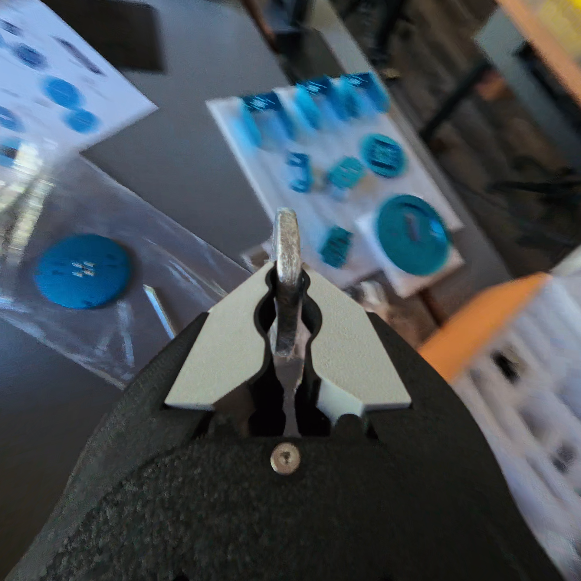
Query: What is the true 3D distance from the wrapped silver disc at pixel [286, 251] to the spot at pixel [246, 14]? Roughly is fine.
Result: 21 inches
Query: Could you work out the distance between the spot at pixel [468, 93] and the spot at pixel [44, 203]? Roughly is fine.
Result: 63 inches
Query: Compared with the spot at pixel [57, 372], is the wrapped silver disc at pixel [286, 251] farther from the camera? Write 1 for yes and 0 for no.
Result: 0
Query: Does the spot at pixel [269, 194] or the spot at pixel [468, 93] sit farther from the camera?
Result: the spot at pixel [468, 93]
